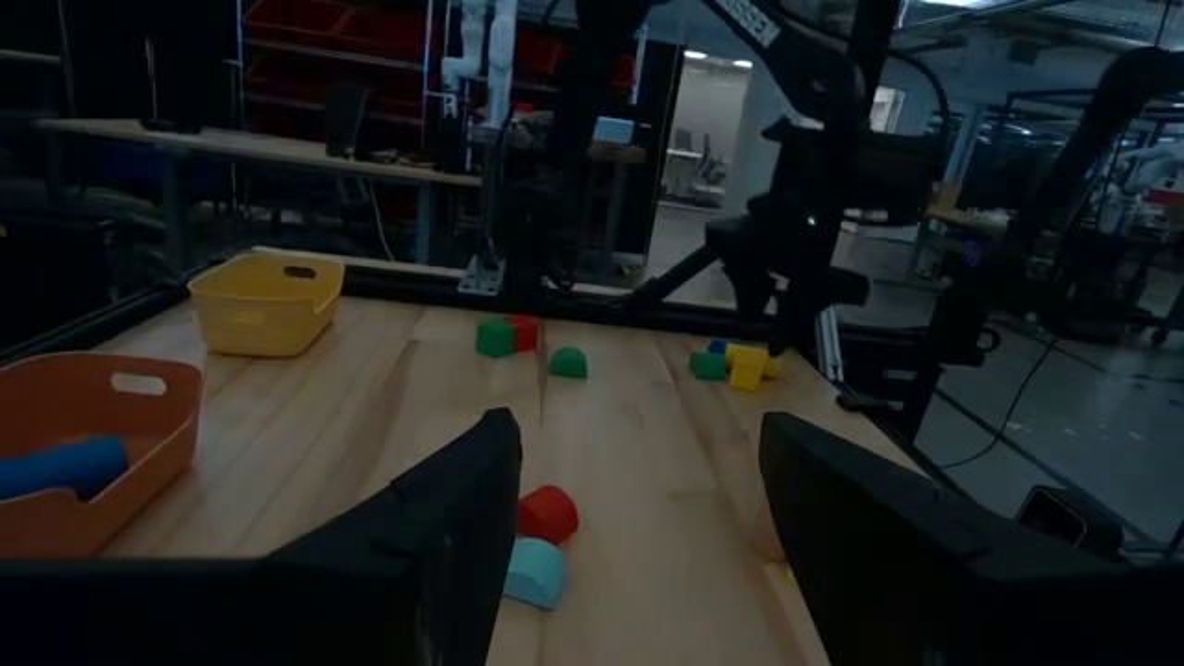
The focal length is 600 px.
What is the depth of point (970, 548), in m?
0.06
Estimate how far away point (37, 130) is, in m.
2.75
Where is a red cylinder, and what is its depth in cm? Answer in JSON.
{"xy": [548, 517], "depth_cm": 36.2}
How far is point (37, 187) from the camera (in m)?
3.00
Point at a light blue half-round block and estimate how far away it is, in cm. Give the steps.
Pixel: (537, 574)
Edges: (528, 602), (546, 542)
Size in the image = sqrt((546 - 528)^2 + (602 - 542)^2) = 63 px
Real size ≈ 3.2 cm
Distance = focal length * real size / size in the image = 600 * 3.2 / 63 = 30.5 cm
